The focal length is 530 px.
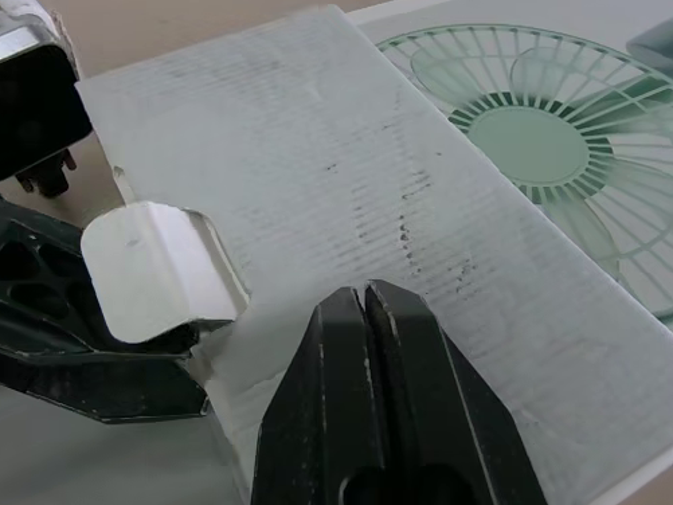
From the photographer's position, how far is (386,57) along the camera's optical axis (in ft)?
0.511

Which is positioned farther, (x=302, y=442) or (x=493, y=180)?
(x=493, y=180)

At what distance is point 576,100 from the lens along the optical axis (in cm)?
14.8

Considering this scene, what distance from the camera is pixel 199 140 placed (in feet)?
0.432

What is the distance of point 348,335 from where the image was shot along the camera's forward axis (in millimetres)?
78

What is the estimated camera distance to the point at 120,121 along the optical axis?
0.134 meters

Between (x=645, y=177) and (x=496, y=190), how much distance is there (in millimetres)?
38

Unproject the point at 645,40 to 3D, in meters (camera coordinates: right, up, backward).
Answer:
(0.096, 0.066, -0.167)

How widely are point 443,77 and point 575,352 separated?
0.089 meters

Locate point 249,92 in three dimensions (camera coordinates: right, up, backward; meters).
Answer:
(-0.024, 0.044, -0.143)

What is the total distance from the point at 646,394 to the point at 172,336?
0.286 ft

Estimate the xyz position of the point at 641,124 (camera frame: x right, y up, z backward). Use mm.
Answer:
(81, 34, -142)

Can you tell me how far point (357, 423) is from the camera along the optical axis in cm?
6.3

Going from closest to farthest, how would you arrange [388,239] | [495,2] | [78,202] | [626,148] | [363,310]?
[363,310] → [388,239] → [626,148] → [495,2] → [78,202]

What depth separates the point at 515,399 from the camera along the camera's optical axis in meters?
0.095

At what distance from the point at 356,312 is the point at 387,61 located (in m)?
0.094

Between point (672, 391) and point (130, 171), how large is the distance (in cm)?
12.1

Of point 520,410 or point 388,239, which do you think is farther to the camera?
point 388,239

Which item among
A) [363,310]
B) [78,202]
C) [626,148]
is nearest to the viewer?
[363,310]

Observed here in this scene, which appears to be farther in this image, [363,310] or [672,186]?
[672,186]

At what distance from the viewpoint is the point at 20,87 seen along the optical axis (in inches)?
5.93

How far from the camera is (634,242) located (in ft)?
0.385

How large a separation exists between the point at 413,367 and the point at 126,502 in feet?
0.404
